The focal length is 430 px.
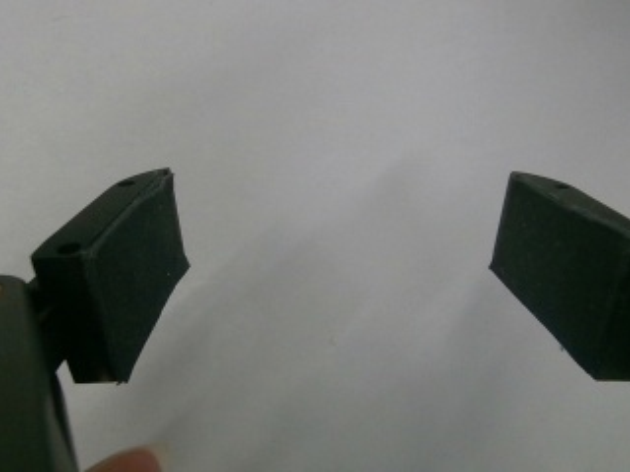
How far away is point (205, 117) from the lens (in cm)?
14.9

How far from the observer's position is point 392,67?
0.539ft

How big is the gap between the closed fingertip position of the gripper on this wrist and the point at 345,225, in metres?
0.03

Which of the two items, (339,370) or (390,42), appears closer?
(339,370)

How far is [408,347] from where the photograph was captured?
0.13 meters

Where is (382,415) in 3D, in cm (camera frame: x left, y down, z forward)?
(-2.0, 5.2, 12.3)

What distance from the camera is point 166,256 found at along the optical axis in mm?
95

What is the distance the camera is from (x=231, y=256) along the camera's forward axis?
0.13 metres

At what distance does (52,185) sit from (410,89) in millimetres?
129

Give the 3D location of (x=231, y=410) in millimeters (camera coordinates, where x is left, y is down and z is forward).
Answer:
(23, 49, 119)

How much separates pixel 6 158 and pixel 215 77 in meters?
0.07

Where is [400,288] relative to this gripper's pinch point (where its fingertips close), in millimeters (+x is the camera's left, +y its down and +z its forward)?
(-22, 21, 28)

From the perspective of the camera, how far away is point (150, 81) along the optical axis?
15.1 centimetres

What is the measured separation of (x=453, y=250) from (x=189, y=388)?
0.09 meters

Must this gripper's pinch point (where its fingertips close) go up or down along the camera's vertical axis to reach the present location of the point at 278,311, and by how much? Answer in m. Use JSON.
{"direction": "down", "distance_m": 0.027}

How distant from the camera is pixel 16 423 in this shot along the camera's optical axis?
4.7 cm

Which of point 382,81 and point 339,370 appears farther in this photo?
point 382,81

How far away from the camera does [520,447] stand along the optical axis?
124 millimetres

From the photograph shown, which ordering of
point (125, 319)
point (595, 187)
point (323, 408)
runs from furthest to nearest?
1. point (595, 187)
2. point (323, 408)
3. point (125, 319)

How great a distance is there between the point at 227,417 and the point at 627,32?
0.22 meters

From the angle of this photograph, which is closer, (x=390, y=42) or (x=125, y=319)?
(x=125, y=319)

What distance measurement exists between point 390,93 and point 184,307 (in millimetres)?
106

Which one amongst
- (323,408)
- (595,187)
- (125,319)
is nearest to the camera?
(125,319)

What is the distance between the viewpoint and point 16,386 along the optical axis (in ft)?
0.17

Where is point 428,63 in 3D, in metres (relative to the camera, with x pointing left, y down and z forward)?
(-0.044, -0.068, 0.167)

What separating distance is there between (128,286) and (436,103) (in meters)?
0.13

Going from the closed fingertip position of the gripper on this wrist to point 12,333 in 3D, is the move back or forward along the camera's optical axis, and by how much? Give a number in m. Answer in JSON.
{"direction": "back", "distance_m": 0.049}
